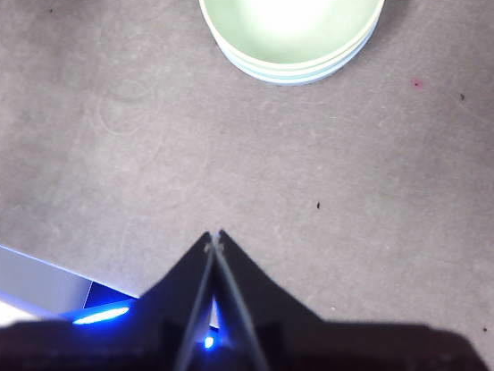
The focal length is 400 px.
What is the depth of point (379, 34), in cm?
36.0
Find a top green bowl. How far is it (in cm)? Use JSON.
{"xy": [284, 9], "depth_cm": 37.7}
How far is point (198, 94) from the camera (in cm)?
39.2
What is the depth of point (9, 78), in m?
0.441
